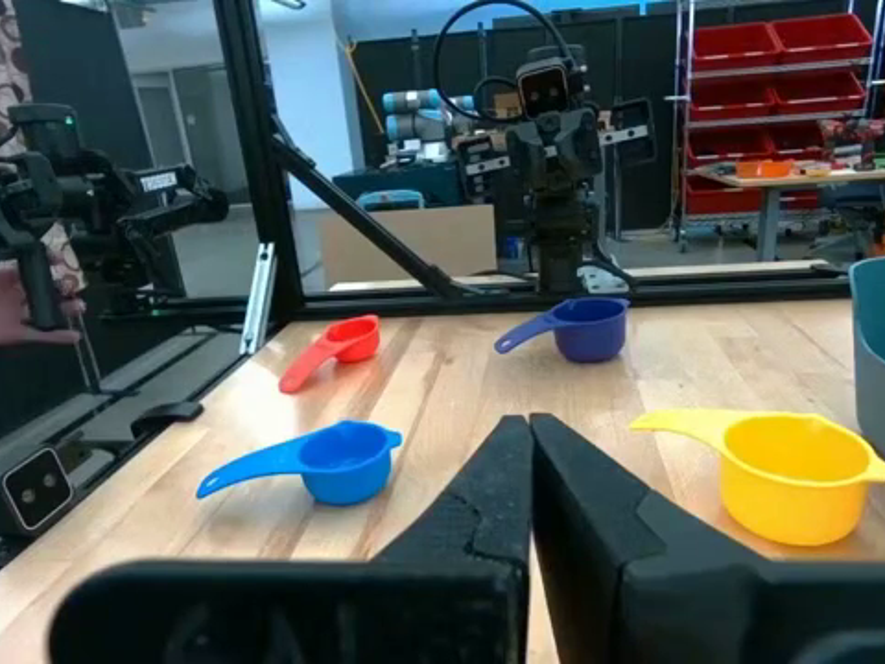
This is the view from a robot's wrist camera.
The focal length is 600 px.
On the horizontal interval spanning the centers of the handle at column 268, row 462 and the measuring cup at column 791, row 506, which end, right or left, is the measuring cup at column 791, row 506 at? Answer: right
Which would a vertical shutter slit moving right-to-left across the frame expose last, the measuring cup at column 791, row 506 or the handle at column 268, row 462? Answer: the handle
